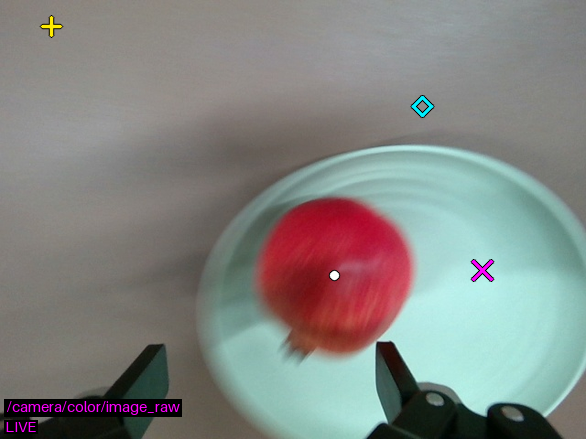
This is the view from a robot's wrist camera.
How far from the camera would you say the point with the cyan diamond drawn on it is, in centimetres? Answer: 18.9 centimetres
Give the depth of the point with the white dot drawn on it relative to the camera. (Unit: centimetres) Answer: 15.4 centimetres
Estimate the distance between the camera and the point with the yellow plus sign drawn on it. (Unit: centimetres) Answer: 19.4 centimetres
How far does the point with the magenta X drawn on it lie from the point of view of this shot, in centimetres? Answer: 21.0 centimetres
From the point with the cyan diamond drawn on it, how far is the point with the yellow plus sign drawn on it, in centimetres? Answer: 20.8 centimetres
